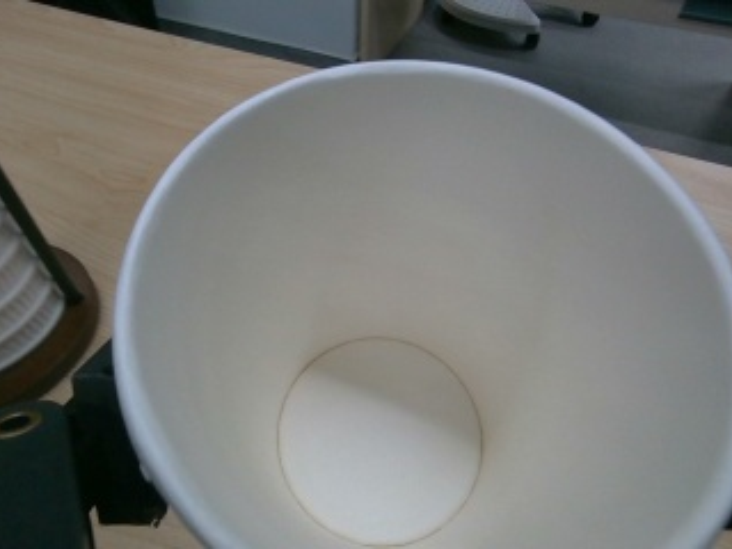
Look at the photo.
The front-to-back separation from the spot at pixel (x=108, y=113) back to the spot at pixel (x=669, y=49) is 1420 millimetres.
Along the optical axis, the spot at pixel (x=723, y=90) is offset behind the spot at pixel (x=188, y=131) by 1240 millimetres.
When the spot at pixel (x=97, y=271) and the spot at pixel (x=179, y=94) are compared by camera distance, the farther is the spot at pixel (x=179, y=94).
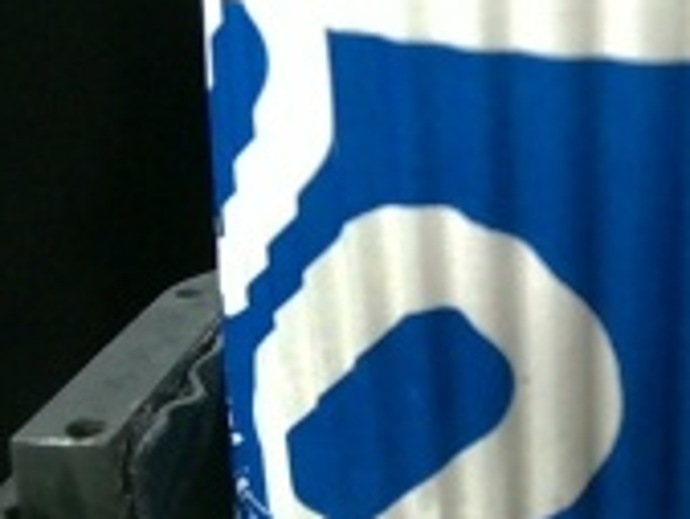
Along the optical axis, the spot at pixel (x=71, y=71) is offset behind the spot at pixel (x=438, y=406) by 1180 millimetres.
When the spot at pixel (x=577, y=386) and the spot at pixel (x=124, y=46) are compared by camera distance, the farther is the spot at pixel (x=124, y=46).
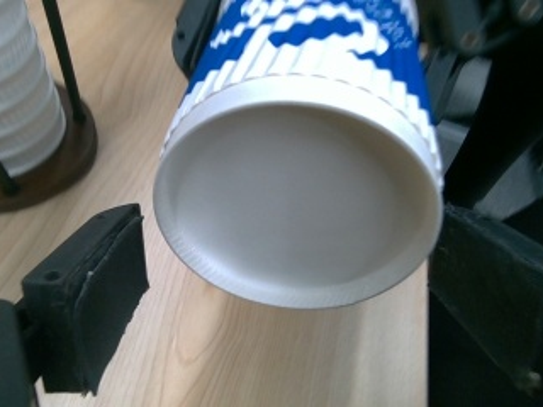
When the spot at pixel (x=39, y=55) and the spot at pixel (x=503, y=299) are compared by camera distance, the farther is the spot at pixel (x=39, y=55).
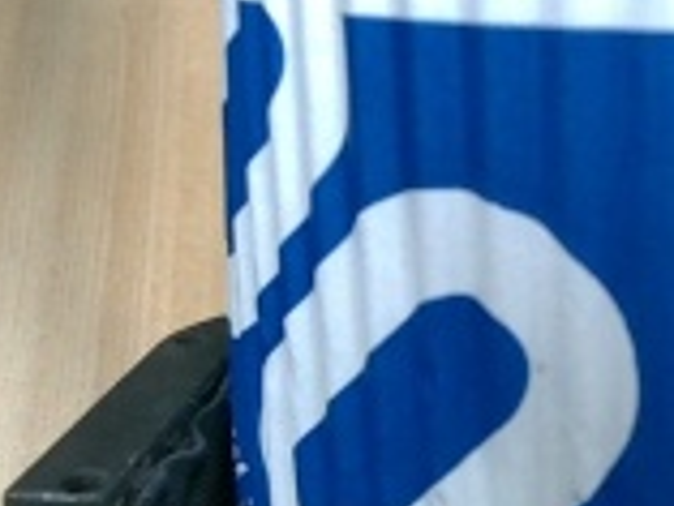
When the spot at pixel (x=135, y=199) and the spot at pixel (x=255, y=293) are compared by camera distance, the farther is the spot at pixel (x=135, y=199).
